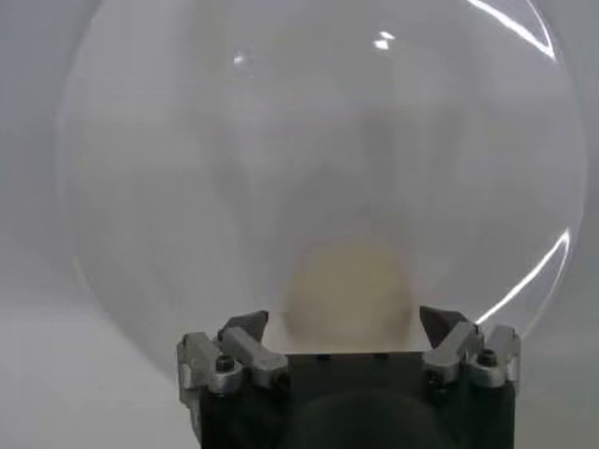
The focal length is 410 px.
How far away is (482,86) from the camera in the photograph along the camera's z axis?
0.256m

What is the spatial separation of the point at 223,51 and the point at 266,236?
11.8 cm

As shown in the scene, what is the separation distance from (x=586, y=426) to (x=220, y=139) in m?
0.313

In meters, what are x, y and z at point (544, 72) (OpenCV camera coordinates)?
(0.158, -0.098, 0.247)

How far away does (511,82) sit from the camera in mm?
252

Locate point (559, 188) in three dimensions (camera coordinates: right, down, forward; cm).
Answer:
(17.2, -2.4, 25.2)

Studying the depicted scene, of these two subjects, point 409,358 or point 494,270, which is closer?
point 409,358

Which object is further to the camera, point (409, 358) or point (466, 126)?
point (466, 126)

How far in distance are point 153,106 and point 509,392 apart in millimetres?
243

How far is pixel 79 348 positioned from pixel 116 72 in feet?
0.560

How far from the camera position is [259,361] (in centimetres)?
15.1

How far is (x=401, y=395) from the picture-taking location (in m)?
0.128

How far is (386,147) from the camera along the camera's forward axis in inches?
10.27

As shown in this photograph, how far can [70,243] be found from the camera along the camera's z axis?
26.6 centimetres

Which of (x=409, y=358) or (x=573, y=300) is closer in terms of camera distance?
(x=409, y=358)

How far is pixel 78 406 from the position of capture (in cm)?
26.5

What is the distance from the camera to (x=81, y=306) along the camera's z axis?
0.265 meters

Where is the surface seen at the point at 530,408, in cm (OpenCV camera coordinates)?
(15.6, 12.5, 25.8)

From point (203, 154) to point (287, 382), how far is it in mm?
163

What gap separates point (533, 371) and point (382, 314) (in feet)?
0.408

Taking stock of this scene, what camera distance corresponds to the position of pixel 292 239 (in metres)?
0.261
